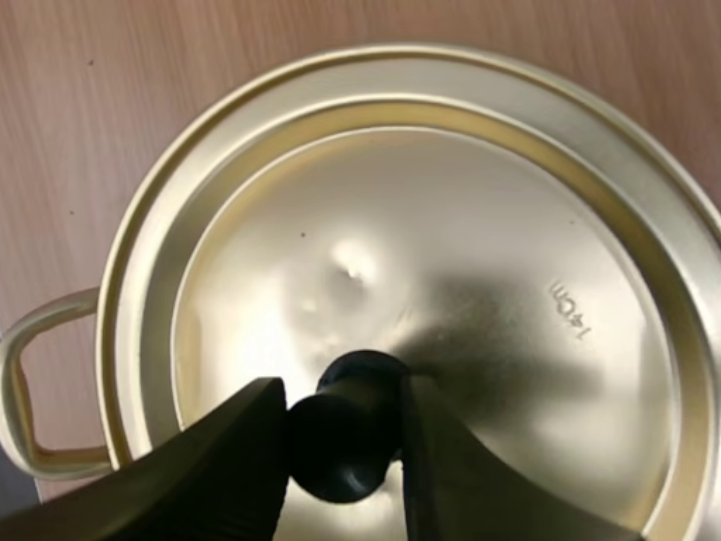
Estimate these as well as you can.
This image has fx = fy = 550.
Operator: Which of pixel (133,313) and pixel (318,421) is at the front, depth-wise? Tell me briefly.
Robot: pixel (318,421)
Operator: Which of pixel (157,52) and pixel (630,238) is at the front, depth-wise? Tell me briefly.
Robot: pixel (630,238)
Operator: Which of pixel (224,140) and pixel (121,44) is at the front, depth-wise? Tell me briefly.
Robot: pixel (224,140)
